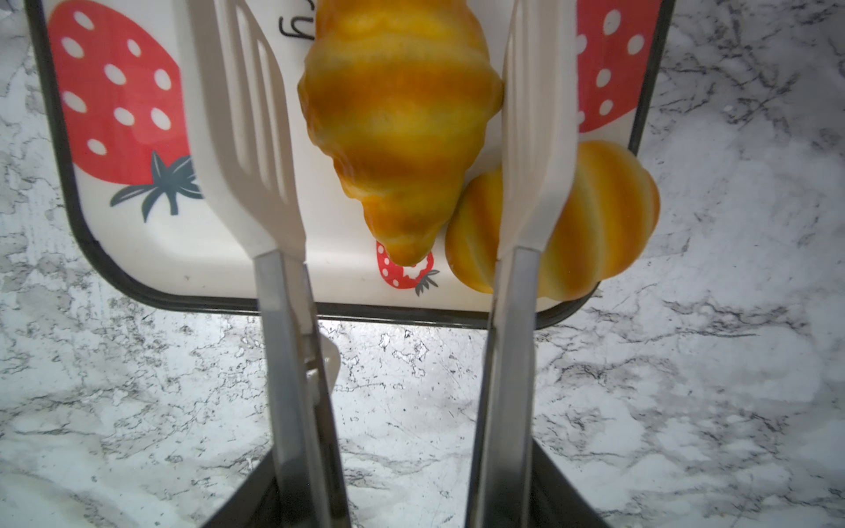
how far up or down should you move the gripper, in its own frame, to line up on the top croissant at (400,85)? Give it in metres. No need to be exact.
In the gripper's own frame, the vertical correction needed to align with the top croissant at (400,85) is 0.09 m up.
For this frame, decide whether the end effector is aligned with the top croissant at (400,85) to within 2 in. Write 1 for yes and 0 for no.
0
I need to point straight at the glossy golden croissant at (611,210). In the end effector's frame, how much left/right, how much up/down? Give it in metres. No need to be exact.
The gripper should go 0.08 m to the right and 0.05 m up.
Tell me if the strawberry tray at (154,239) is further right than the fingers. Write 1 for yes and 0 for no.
0
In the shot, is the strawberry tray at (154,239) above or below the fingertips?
In the shot, the strawberry tray at (154,239) is above the fingertips.
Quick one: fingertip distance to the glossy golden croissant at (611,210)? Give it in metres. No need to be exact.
The gap is 0.10 m.
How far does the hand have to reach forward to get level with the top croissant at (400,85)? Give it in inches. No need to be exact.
2 in or so.
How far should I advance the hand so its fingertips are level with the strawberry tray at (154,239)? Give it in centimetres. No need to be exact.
Roughly 8 cm ahead of the tips.
